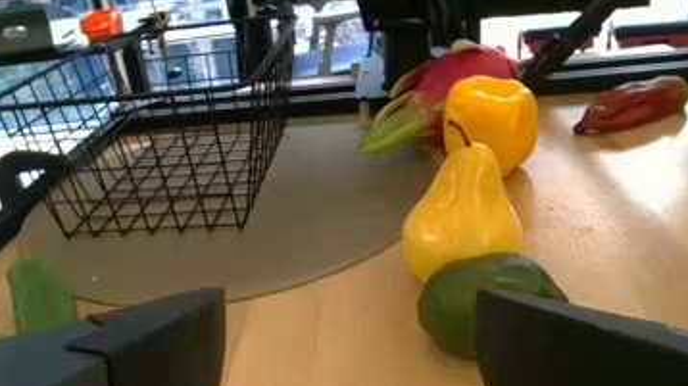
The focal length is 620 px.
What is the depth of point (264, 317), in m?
0.403
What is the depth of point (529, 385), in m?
0.088
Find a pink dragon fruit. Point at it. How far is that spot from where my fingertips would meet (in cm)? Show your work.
Where the fingertips would meet: pixel (355, 320), depth ~ 11.0 cm
Pink dragon fruit: pixel (410, 118), depth ~ 59.9 cm
Forward = object depth - fingertip depth = 59.9 - 11.0 = 48.9 cm
Right of the fingertips ~ 9.8 cm
Down from the fingertips ~ -10.9 cm
Total distance = sqrt(forward**2 + right**2 + down**2) = sqrt(48.9**2 + 9.8**2 + (-10.9)**2) = 51.0 cm
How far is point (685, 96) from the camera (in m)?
0.644
